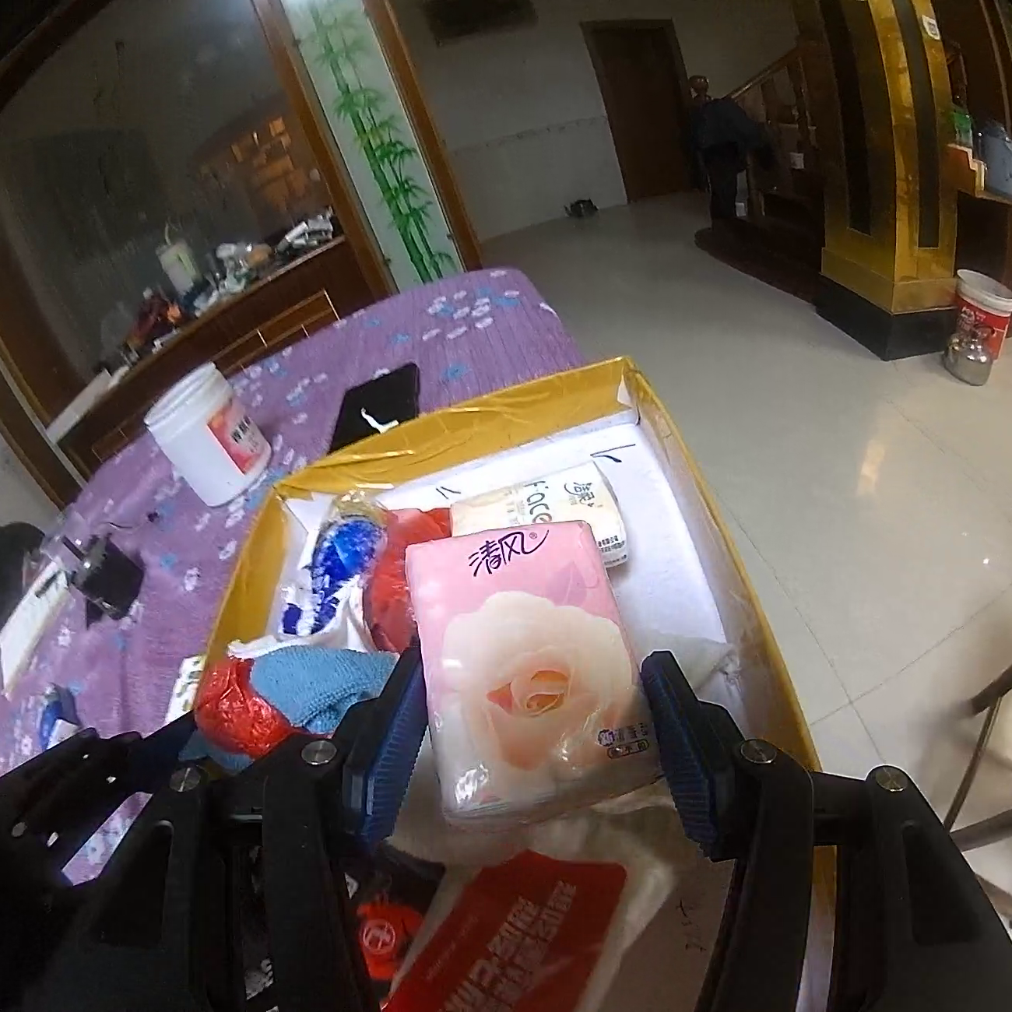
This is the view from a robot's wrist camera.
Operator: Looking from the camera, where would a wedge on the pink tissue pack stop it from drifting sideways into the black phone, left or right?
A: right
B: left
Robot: B
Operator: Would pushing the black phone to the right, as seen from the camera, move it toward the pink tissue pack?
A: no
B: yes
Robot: B
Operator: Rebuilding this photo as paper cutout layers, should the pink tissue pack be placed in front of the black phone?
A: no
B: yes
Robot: B
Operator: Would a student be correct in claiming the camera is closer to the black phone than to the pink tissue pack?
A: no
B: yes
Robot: A
